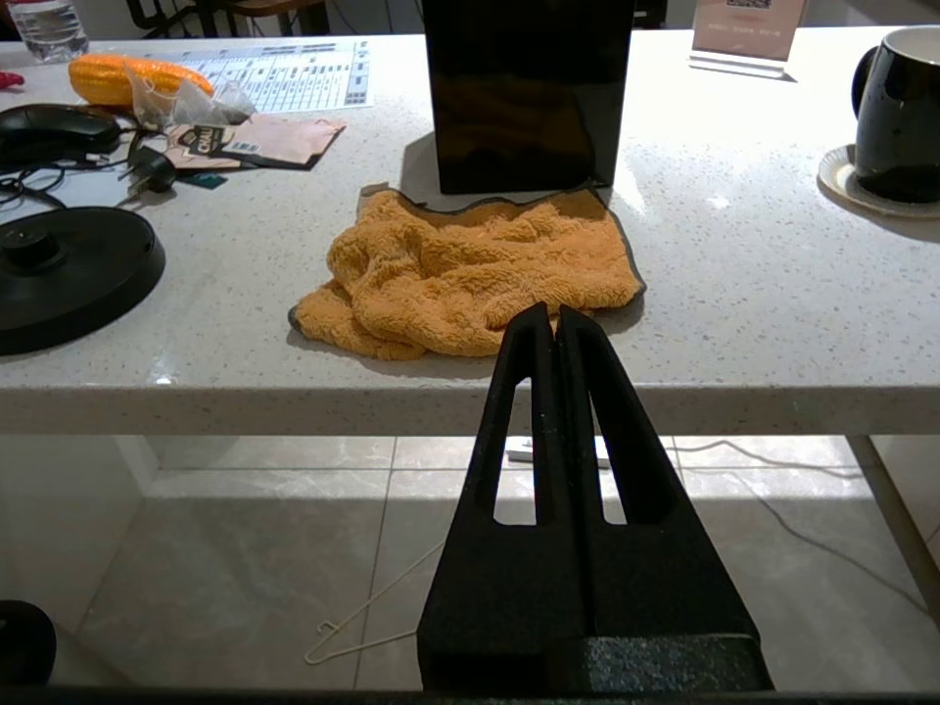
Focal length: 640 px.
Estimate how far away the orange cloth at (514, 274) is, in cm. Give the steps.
True size ≈ 18.4 cm
Edges: (333, 274), (636, 274)
Size in the image = 636 - 333 = 303 px
Depth = focal length × true size / size in the image = 640 × 18.4 / 303 = 38.9 cm
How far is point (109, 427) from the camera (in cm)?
35.6
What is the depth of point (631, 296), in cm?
35.9
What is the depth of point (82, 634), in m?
1.257
